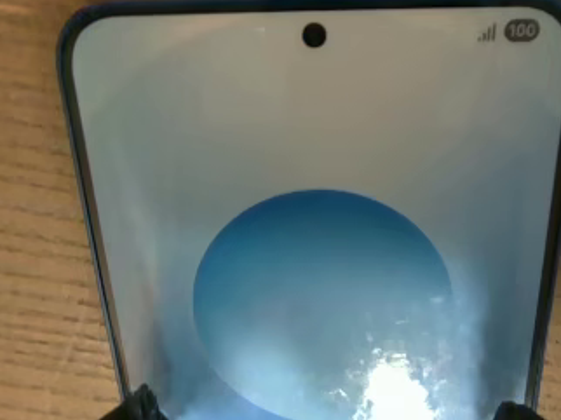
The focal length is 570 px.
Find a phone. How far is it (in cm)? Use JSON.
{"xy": [323, 136], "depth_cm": 8.3}
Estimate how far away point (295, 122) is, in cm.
8.2
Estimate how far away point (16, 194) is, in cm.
9.7
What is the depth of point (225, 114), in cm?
8.2
